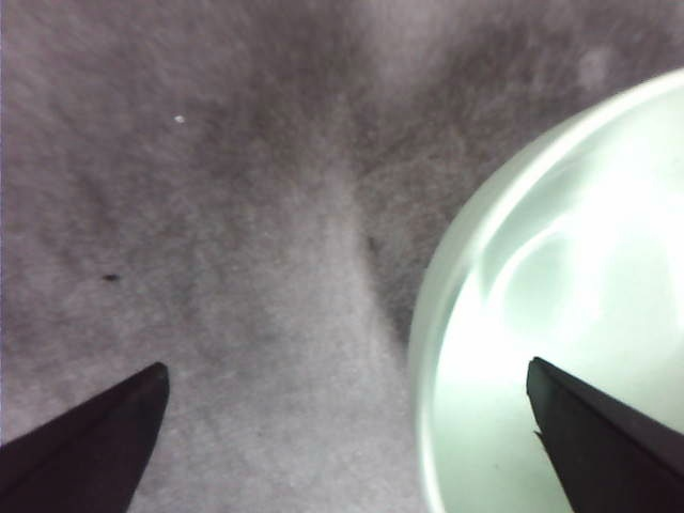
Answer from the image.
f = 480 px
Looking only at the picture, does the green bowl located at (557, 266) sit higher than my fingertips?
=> yes
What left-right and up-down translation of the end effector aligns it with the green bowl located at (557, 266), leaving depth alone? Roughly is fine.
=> 63 mm to the right, 15 mm up
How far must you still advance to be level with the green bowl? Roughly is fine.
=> ~35 mm
